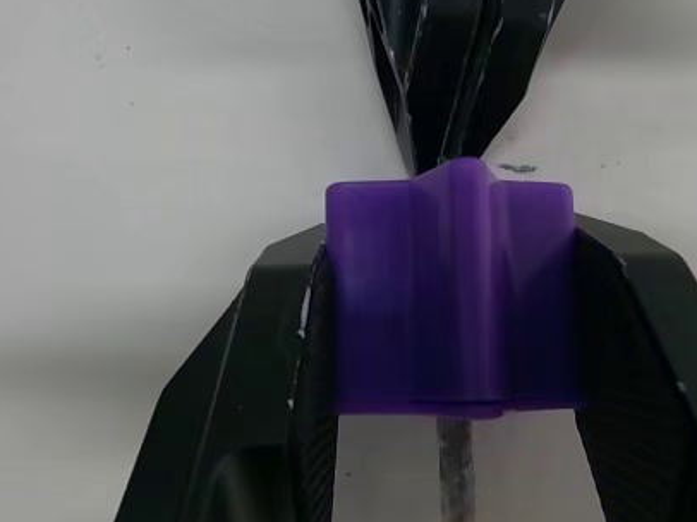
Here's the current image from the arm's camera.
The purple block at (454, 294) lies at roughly 8cm from the camera.
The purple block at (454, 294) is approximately 3cm in width.
